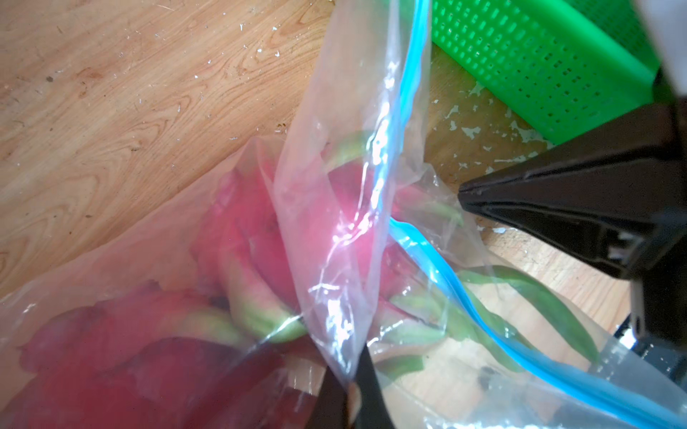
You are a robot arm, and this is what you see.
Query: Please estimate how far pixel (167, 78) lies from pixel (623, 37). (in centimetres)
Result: 44.5 cm
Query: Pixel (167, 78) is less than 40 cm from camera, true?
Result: yes
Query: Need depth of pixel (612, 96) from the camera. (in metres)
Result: 0.149 m
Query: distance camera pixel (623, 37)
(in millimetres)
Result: 238 mm
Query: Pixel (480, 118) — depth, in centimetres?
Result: 22.3 cm
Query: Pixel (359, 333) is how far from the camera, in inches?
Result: 3.6 in
